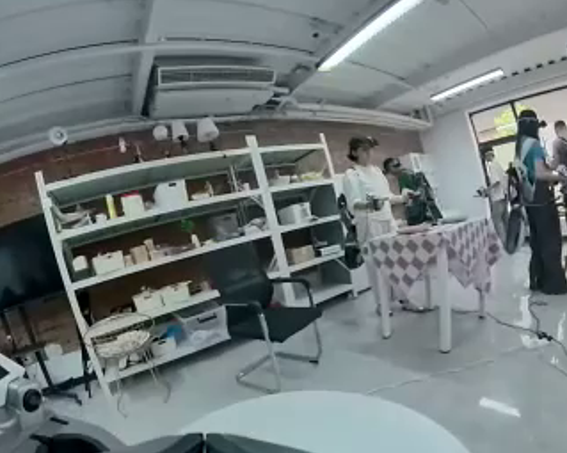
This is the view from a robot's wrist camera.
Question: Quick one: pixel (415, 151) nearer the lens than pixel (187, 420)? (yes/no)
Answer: No.

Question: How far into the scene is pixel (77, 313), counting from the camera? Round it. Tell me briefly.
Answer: Looks like 1.6 meters.

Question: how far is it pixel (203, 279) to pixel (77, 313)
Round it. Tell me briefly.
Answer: Around 1.3 meters.

